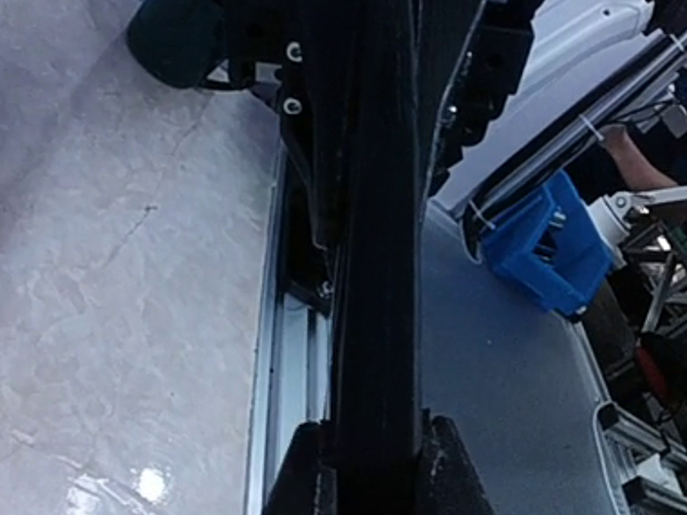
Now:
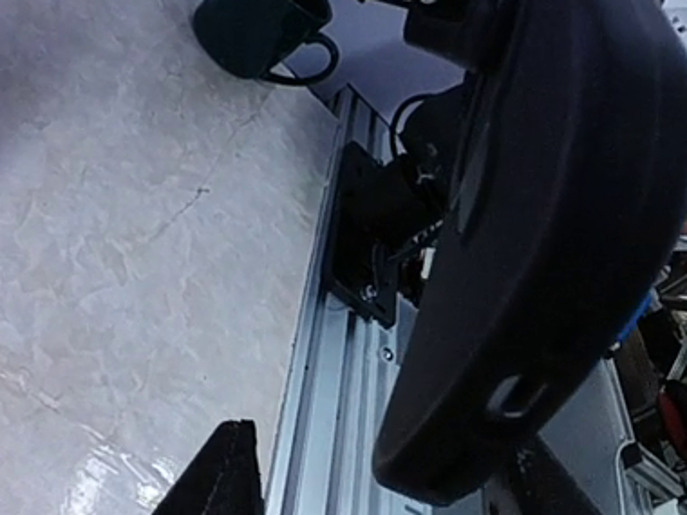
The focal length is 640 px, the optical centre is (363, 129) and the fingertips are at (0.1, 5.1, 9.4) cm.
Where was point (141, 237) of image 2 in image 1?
[95, 263]
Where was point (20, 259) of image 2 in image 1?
out of view
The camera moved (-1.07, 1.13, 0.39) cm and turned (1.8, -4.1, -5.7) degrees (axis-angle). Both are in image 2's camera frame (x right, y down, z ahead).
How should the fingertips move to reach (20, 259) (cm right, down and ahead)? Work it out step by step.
In image 1: out of view, so can't triangulate
Depth by eye ≈ 25.8 cm
Right of the camera ≈ -15.6 cm
Down from the camera ≈ 5.9 cm
Offset = (right, down, depth) − fingertips = (-15.6, 5.9, 25.8) − (0.1, 5.1, 9.4) = (-15.7, 0.8, 16.4) cm
Between the fingers? no
